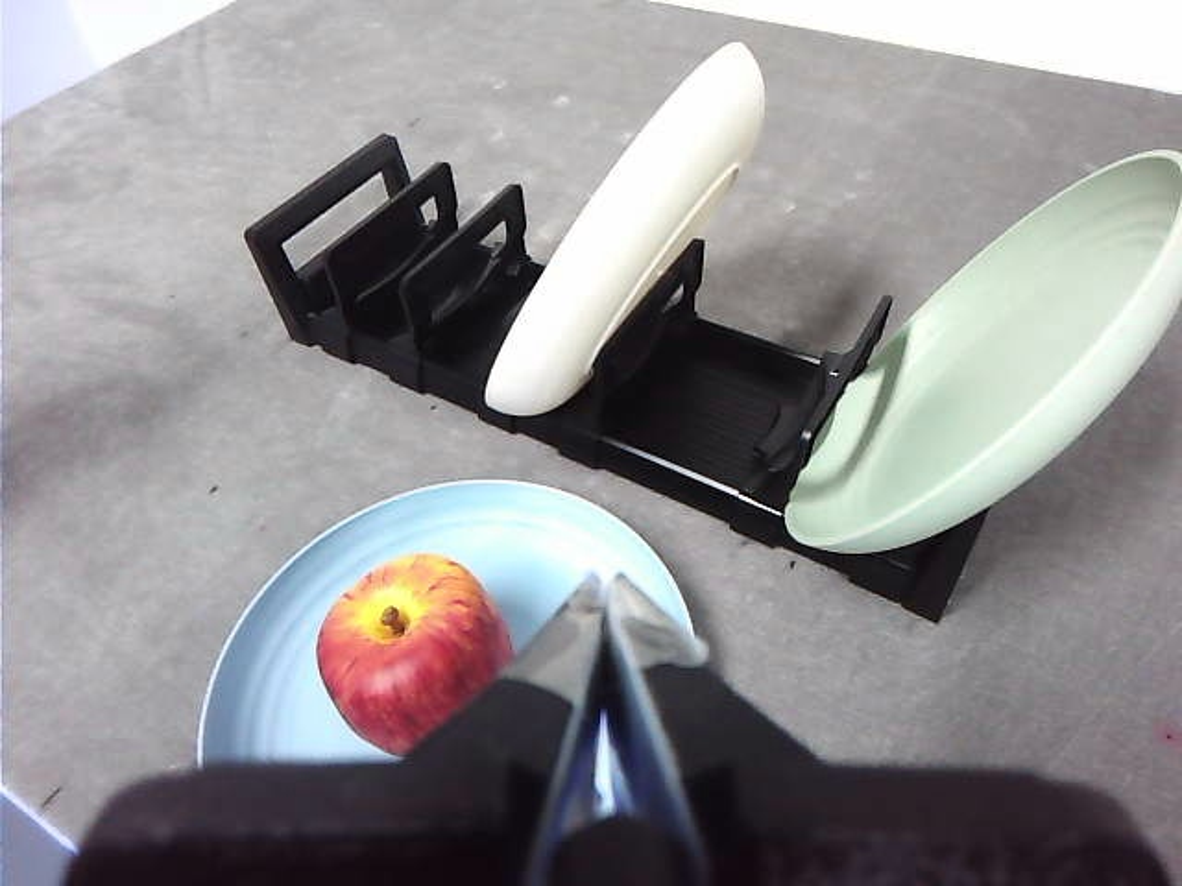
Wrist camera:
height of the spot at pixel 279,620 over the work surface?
about 17mm
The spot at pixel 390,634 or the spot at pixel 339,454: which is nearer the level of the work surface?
the spot at pixel 339,454
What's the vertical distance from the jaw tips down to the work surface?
about 220mm
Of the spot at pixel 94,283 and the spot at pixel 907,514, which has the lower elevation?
the spot at pixel 94,283
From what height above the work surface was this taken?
about 339mm
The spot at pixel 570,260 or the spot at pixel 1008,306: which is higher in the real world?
the spot at pixel 570,260
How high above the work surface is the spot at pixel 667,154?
about 177mm
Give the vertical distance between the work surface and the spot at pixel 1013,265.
about 83mm
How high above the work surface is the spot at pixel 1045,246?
about 98mm
